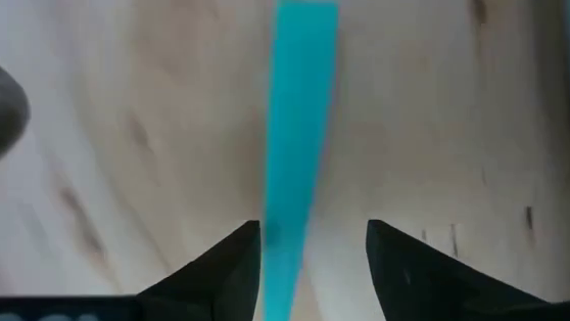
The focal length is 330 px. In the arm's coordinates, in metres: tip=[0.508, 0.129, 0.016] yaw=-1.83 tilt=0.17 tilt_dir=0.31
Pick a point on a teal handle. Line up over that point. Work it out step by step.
Teal handle: pixel (306, 17)
Spot straight below the gripper: (318, 215)
Offset right in the picture ≈ -0.005 m
Offset up in the picture ≈ 0.069 m
Picture right, in the arm's axes = (cos(yaw), sin(yaw)) = (cos(-1.83), sin(-1.83)) = (-0.256, -0.967)
Picture up, in the arm's axes = (-sin(yaw), cos(yaw)) = (0.967, -0.256)
Move = offset right × picture right + offset up × picture up = -0.005 × (-0.256, -0.967) + 0.069 × (0.967, -0.256) = (0.068, -0.013) m
Target = tip + move = (0.508, 0.129) + (0.068, -0.013) = (0.576, 0.116) m
Distance to move = √(0.068² + (-0.013)²) = 0.069 m
Lined up already (within 0.02 m)? 0.069 ≥ 0.02, so no
